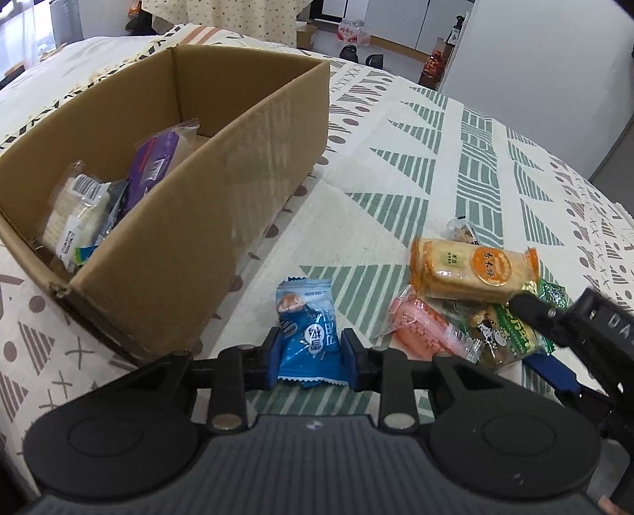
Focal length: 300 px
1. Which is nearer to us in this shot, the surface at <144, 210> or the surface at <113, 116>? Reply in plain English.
The surface at <144, 210> sits closer.
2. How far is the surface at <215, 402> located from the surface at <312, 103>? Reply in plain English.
Straight line: 0.166 m.
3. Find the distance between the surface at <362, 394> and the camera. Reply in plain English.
About 0.147 m.
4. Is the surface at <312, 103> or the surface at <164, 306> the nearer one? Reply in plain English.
Closer: the surface at <164, 306>
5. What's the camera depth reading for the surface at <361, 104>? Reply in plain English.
0.338 m, roughly.
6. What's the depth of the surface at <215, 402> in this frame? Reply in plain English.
The surface at <215, 402> sits about 0.066 m away.
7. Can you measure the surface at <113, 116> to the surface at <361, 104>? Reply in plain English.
approx 0.292 m
